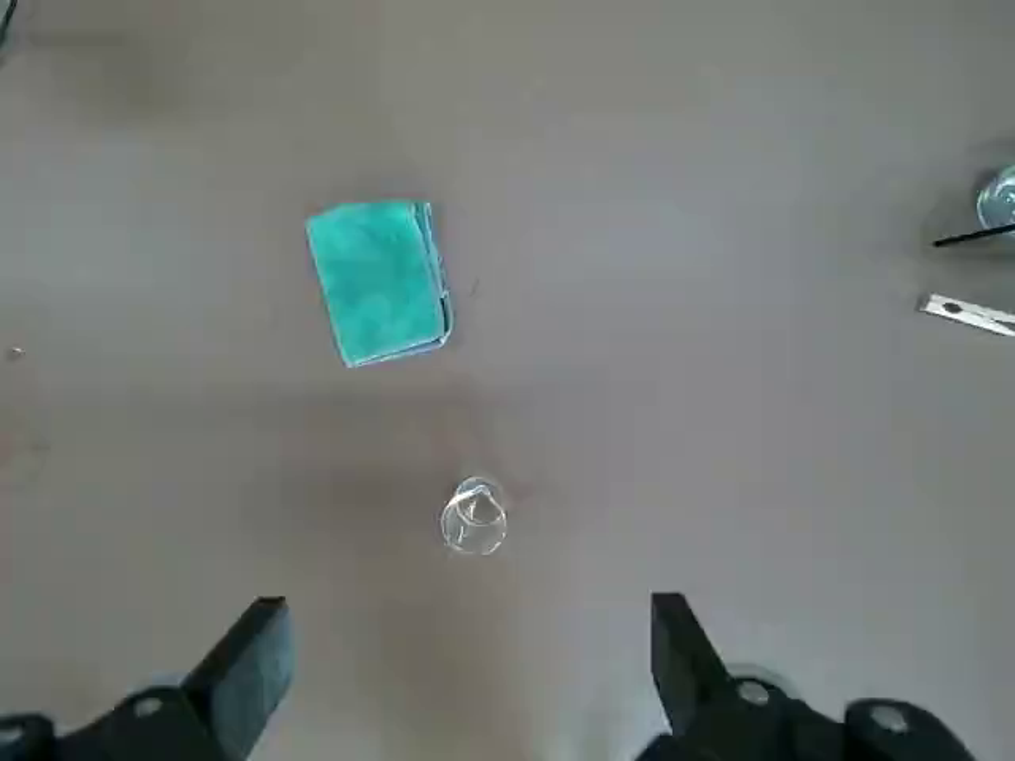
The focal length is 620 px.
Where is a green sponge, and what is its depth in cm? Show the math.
Location: (375, 254)
Edges: (365, 204), (396, 356)
Size in pixels = sqrt((396 - 365)^2 + (356 - 204)^2) = 155 px
Actual size ≈ 14.5 cm
Depth = focal length * actual size / size in pixels = 620 * 14.5 / 155 = 58.0 cm
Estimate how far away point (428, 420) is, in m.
0.617
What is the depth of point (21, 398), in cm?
63.2
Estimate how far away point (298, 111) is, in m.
0.582
